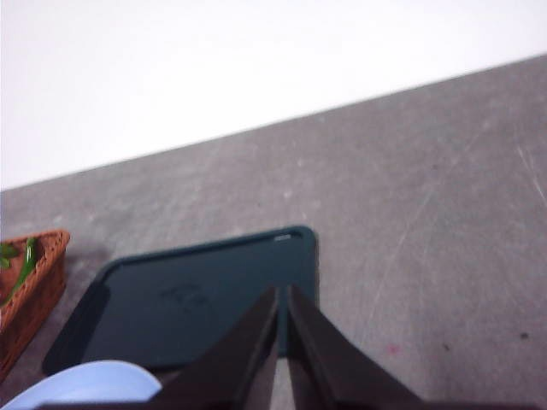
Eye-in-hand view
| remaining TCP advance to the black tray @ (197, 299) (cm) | 22.6 |
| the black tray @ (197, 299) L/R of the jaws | left |
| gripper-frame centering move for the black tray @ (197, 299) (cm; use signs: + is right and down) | [-8.4, 16.0] |
